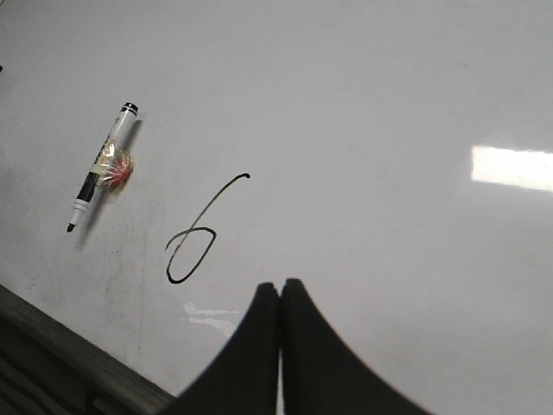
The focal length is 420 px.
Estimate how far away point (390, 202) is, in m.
0.279
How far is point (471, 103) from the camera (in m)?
0.284
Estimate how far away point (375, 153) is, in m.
0.301
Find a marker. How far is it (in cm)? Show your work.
Position in the image: (119, 130)
Edges: (67, 231), (133, 104)
Apparent span = sqrt((133 - 67)^2 + (231 - 104)^2) = 143 px
Real span ≈ 14.2 cm
Distance from the camera = focal length * real span / apparent span = 420 * 14.2 / 143 = 41.7 cm
